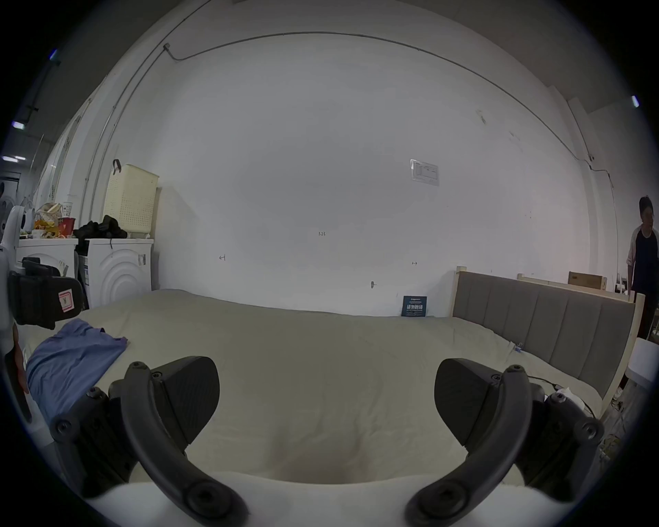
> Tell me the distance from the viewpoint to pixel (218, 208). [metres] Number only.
1.135
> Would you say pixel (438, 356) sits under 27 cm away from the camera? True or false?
false
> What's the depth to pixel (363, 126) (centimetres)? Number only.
111.8
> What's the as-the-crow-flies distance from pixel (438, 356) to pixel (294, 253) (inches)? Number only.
36.6
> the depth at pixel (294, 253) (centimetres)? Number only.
116.0
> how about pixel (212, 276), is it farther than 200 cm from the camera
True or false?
false
